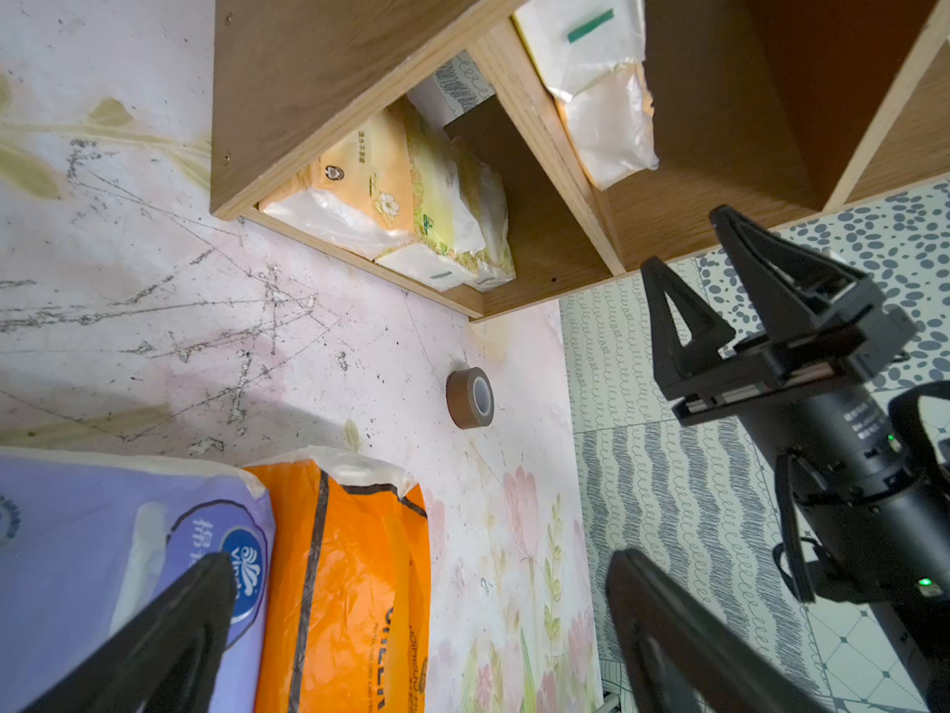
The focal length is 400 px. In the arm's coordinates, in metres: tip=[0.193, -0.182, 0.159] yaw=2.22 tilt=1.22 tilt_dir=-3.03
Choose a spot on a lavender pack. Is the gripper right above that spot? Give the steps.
Lavender pack: at (44, 556)
Spot straight below the gripper: (147, 570)
Gap right in the picture ≈ -0.049 m
Gap up in the picture ≈ 0.003 m
Picture right, in the arm's axes = (cos(yaw), sin(yaw)) = (cos(2.22), sin(2.22)) = (-0.605, 0.797)
Picture up, in the arm's axes = (-sin(yaw), cos(yaw)) = (-0.797, -0.605)
Move = gap right · picture right + gap up · picture up = -0.049 · (-0.605, 0.797) + 0.003 · (-0.797, -0.605) = (0.027, -0.041) m
Goal = tip + move = (0.193, -0.182) + (0.027, -0.041) = (0.220, -0.223) m
Distance to move = √(0.027² + (-0.041)²) = 0.049 m
Lined up (within 0.02 m)? 0.049 ≥ 0.02, so no
